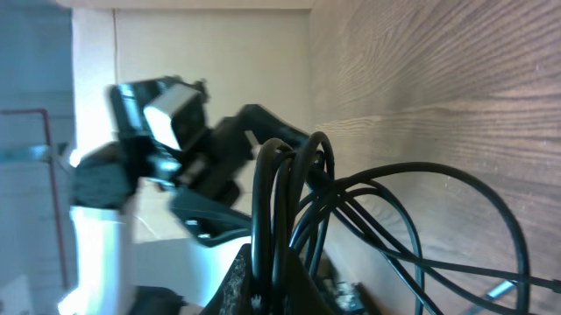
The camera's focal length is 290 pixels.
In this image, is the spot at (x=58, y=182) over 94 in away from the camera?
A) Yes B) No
A
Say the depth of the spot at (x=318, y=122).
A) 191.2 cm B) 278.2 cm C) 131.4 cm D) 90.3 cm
D
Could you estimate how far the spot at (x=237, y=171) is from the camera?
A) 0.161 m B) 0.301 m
B
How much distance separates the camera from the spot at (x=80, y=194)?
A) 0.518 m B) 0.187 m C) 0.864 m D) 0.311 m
D
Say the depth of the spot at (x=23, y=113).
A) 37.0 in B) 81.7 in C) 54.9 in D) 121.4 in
D
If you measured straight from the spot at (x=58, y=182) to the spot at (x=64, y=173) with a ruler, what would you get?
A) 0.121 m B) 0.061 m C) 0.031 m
A
